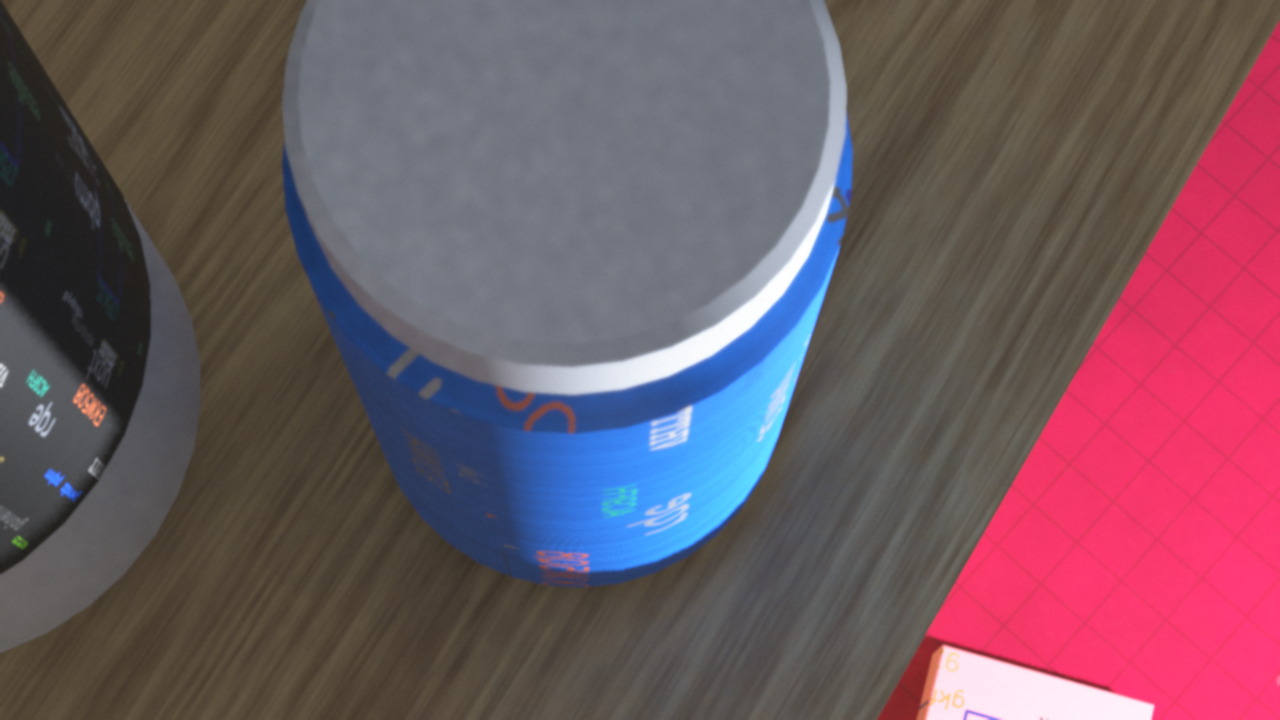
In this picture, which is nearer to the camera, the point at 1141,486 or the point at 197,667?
the point at 197,667

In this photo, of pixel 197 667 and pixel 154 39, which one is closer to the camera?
pixel 197 667

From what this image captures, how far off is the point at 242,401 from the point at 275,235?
0.03m

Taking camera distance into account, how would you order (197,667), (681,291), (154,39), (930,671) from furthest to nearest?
1. (930,671)
2. (154,39)
3. (197,667)
4. (681,291)

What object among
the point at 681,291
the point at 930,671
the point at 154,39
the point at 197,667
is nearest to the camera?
the point at 681,291

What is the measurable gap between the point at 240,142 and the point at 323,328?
0.04 m

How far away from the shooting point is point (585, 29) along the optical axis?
0.23 m

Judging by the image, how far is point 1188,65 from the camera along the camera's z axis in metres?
0.37

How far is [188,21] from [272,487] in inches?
3.35

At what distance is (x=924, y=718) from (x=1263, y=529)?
17.8 cm

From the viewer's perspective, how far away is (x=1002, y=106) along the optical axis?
0.36 meters

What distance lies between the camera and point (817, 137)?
0.743 feet

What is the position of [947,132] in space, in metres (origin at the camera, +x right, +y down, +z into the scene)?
(0.053, -0.039, 0.363)

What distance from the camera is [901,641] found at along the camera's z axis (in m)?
0.34

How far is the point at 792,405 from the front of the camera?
0.35 meters

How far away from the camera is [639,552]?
314 millimetres

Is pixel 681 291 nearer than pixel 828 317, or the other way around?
pixel 681 291

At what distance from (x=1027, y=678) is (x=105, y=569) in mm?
592

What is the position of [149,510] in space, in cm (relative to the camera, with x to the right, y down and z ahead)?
(-7.8, 2.4, 33.3)

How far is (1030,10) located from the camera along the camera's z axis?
1.214ft

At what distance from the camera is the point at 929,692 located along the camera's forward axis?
86.7 cm

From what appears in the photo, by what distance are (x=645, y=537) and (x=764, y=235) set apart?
9.1 centimetres

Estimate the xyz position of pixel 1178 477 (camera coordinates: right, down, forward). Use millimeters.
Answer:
(235, 51, 916)
